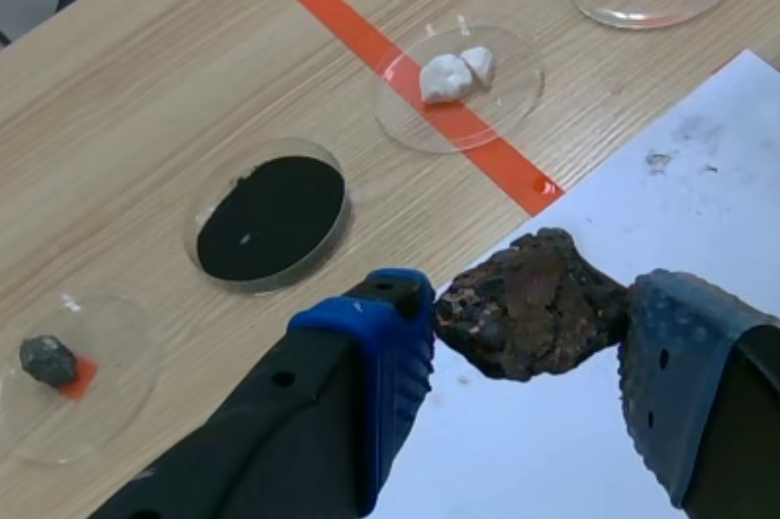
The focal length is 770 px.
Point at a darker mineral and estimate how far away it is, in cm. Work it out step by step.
Location: (534, 310)
Edges: (496, 254), (567, 369)
Size in the image = sqrt((567 - 496)^2 + (369 - 254)^2) = 135 px
Real size: about 2.5 cm
Distance from the camera = focal length * real size / size in the image = 770 * 2.5 / 135 = 14.3 cm
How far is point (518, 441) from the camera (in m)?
0.304
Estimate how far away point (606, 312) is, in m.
0.143
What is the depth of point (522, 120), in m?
0.387
